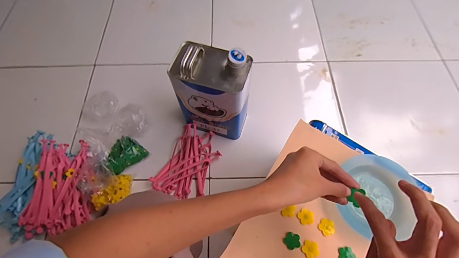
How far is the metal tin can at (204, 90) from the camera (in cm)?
60.7
